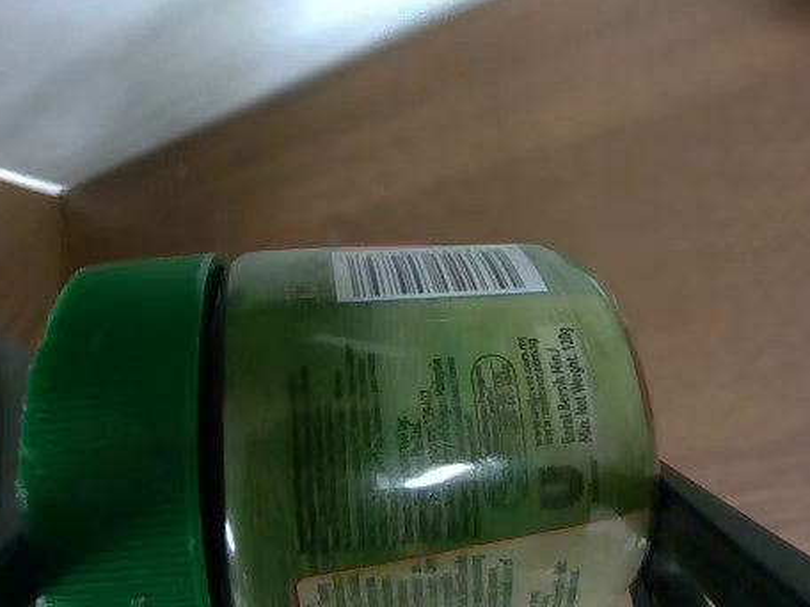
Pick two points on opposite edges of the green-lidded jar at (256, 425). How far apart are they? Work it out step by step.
True span ~ 7.9 cm
Edges: (23, 425), (649, 425)
Span in pixels = 649 - 23 = 626 px
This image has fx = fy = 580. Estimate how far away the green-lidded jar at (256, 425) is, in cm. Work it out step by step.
Distance = focal length * true span / span in pixels = 580 * 7.9 / 626 = 7.3 cm
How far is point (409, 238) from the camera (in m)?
0.484
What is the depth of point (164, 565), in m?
0.068
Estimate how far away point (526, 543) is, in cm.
7.2
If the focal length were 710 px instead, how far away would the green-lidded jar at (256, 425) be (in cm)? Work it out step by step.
Distance = focal length * true span / span in pixels = 710 * 7.9 / 626 = 9.0 cm
